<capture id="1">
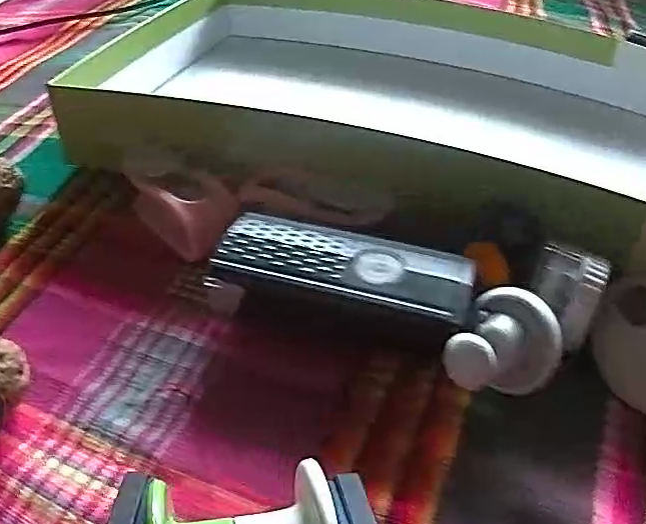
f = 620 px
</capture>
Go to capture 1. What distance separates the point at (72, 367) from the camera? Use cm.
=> About 15.3 cm.
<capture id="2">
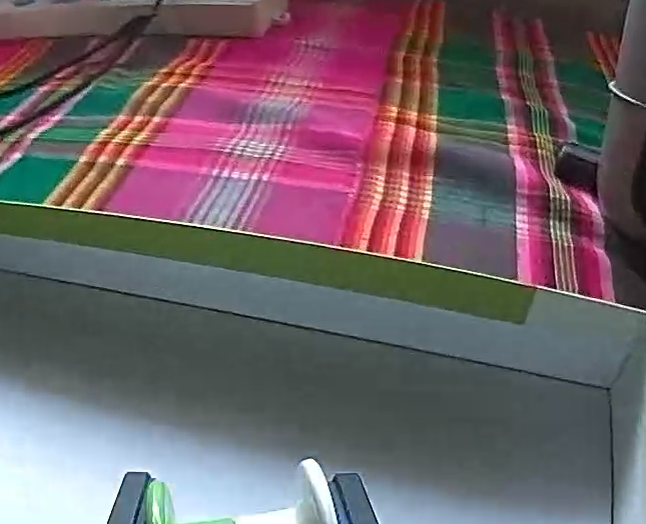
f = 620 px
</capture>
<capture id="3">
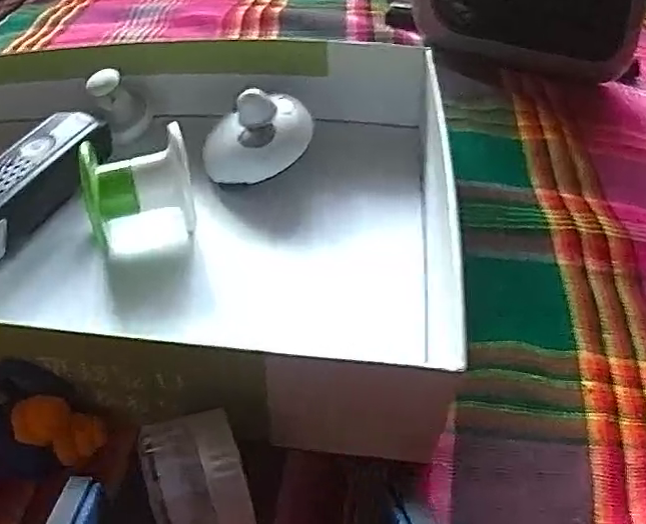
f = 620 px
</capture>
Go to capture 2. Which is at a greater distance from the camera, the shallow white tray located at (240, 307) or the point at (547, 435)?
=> The shallow white tray located at (240, 307).
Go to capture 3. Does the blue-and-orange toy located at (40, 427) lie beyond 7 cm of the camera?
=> Yep.
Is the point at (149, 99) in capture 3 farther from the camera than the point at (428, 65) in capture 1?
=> Nope.
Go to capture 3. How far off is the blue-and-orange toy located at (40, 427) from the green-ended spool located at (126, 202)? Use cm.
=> About 7.6 cm.
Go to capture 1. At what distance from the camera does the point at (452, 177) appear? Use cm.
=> About 17.0 cm.
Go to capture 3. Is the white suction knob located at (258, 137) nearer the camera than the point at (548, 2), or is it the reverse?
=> The white suction knob located at (258, 137).
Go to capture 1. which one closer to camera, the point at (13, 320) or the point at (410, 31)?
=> The point at (13, 320).
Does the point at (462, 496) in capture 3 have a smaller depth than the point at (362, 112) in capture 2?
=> Yep.
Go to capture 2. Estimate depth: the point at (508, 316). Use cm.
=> About 17.1 cm.
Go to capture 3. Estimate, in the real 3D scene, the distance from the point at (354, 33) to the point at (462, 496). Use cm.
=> About 25.0 cm.
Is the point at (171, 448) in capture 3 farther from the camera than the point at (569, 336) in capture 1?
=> Nope.
